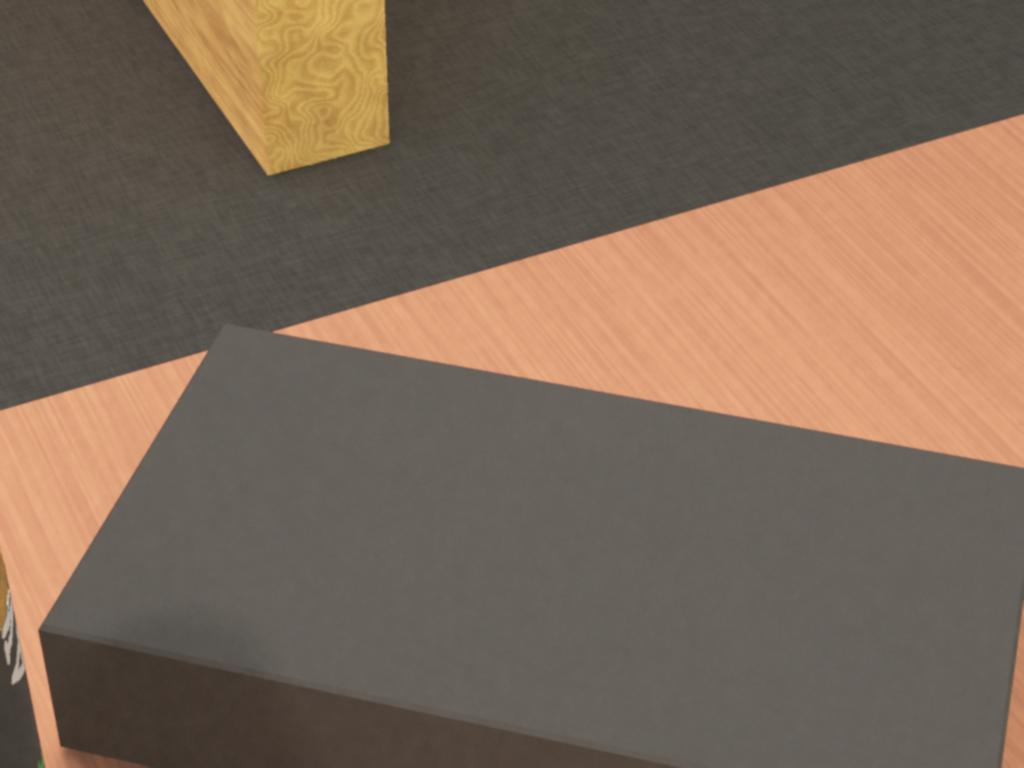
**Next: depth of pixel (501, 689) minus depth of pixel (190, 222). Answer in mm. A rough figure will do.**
-1414 millimeters.

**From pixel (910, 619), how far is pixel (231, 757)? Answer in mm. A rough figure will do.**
119 millimeters.

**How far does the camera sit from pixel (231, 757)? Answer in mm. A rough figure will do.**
377 millimeters.

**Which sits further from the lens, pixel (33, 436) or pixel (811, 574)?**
Pixel (33, 436).

